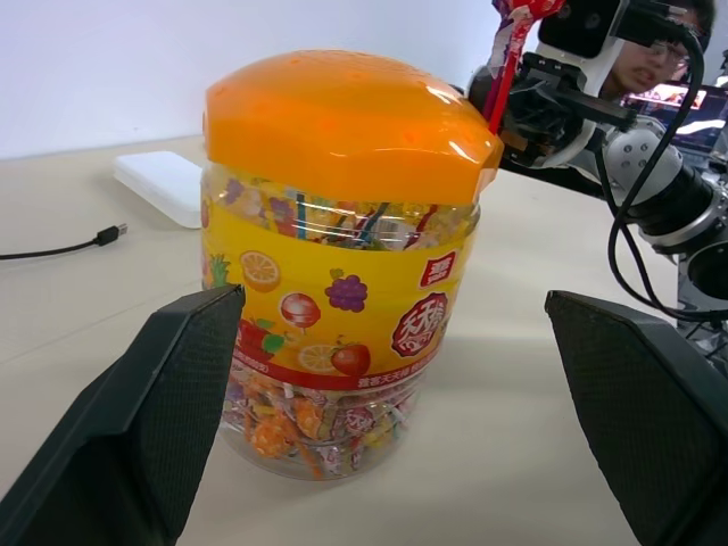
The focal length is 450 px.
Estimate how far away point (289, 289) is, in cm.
18.4
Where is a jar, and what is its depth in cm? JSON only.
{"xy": [342, 274], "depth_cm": 17.8}
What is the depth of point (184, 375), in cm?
6.9
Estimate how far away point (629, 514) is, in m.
0.072
